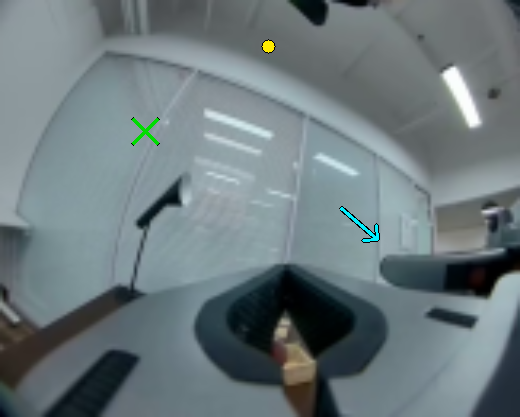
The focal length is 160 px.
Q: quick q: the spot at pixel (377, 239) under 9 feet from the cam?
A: yep
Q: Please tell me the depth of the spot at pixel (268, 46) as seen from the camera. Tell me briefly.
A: Close to 4.3 feet.
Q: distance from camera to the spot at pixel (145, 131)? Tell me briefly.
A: Somewhere near 3.0 feet.
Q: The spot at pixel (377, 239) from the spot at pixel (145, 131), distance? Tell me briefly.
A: I get 7.5 feet.
